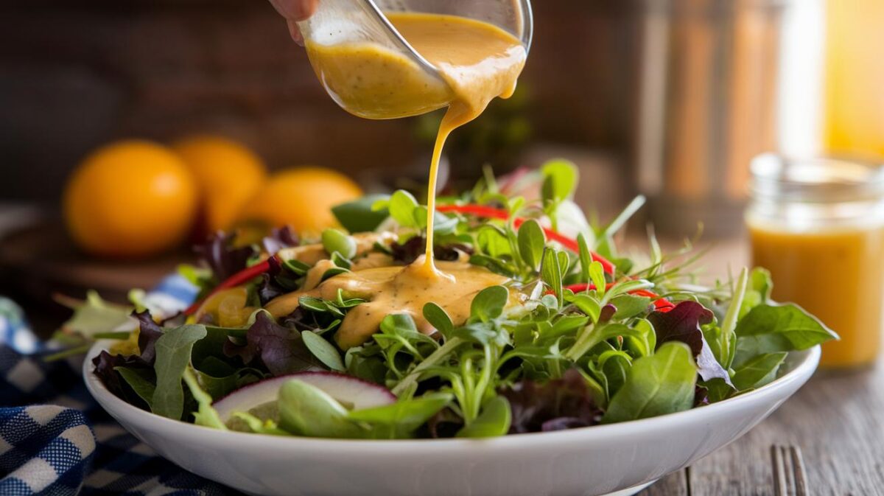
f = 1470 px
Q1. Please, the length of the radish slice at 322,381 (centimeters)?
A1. It's 5.8 cm long.

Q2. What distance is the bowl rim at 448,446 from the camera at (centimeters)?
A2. The depth is 44.1 cm.

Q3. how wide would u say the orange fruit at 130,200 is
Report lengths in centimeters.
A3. 7.4 cm

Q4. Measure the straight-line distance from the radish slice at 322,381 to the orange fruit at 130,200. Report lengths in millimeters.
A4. Just about 468 mm.

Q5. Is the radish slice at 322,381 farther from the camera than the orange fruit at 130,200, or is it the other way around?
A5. I'd go with the orange fruit.

